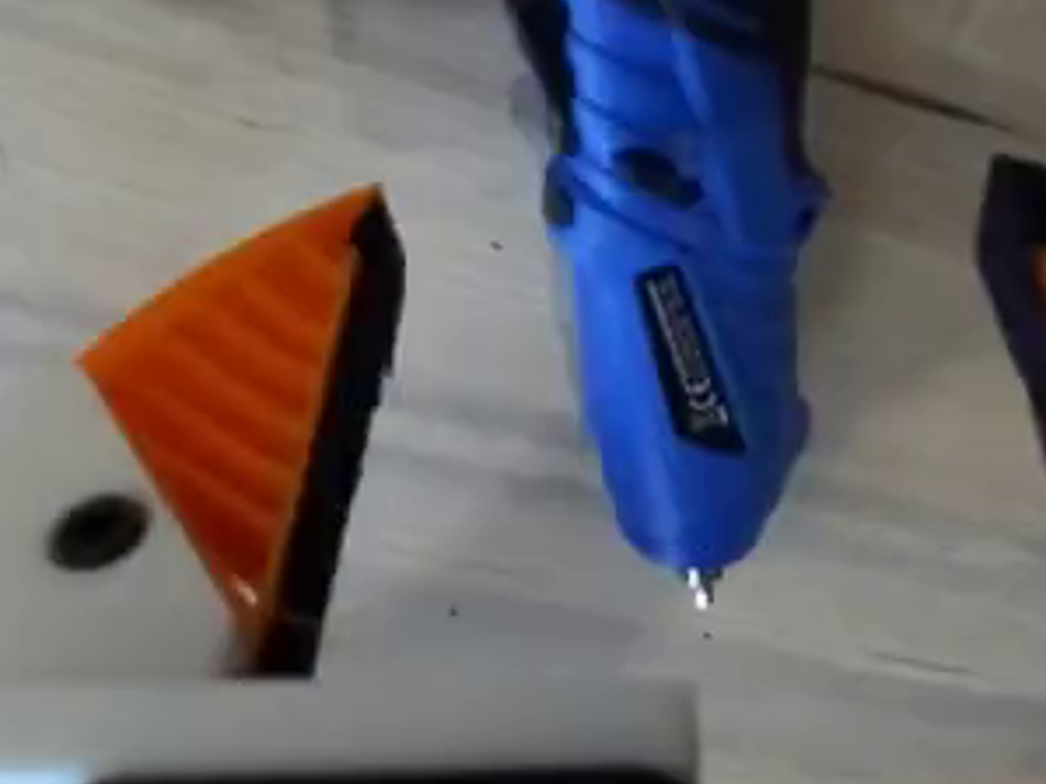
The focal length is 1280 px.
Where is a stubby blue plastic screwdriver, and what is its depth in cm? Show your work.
Pixel: (662, 120)
Opposite edges: (549, 125), (804, 107)
Span in pixels = sqrt((804 - 549)^2 + (125 - 107)^2) = 256 px
True span: about 4.9 cm
Distance from the camera = focal length * true span / span in pixels = 1280 * 4.9 / 256 = 24.5 cm
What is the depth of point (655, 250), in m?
0.25
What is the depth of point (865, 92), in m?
0.28
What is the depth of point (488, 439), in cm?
32.0
